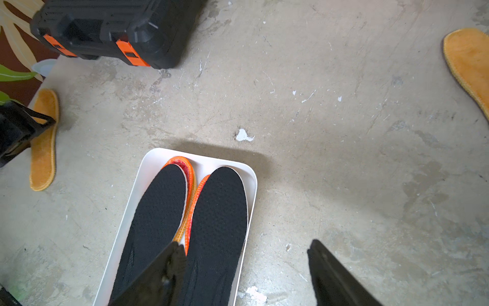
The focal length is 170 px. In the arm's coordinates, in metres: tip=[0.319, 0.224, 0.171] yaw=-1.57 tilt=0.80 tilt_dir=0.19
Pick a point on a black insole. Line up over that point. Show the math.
Black insole: at (219, 220)
Spot straight below the gripper: (266, 228)
Error right in the picture ≈ -0.058 m
Error up in the picture ≈ 0.010 m
Picture right, in the arm's axes = (cos(yaw), sin(yaw)) = (cos(-1.57), sin(-1.57)) = (0.001, -1.000)
Picture up, in the arm's axes = (-sin(yaw), cos(yaw)) = (1.000, 0.001)
Move = error right · picture right + error up · picture up = -0.058 · (0.001, -1.000) + 0.010 · (1.000, 0.001) = (0.010, 0.058) m
Goal = tip + move = (0.319, 0.224) + (0.010, 0.058) = (0.329, 0.282) m
Length of the move = √(0.010² + 0.058²) = 0.059 m
Lined up before the move (within 0.02 m)? 0.059 ≥ 0.02, so no
